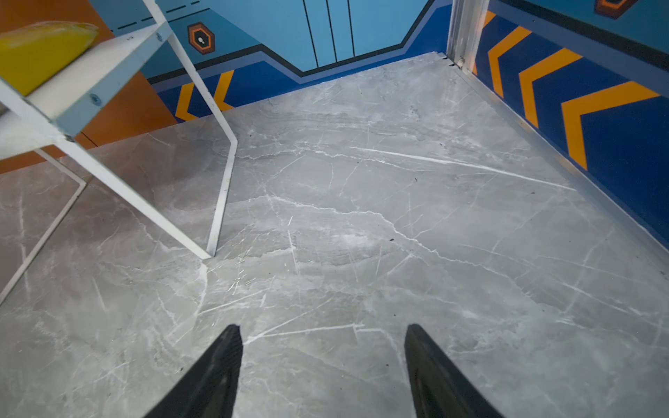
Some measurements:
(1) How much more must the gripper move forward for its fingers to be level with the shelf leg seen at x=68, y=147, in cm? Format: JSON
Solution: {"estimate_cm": 8.2}
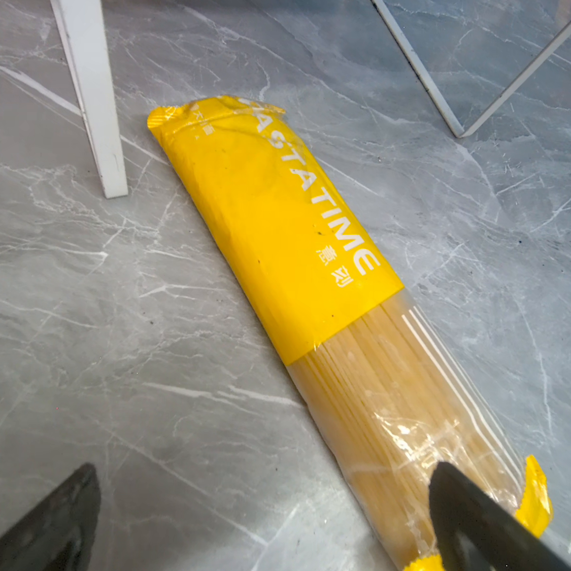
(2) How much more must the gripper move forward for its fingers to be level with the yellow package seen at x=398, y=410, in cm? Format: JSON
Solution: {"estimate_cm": 5.5}
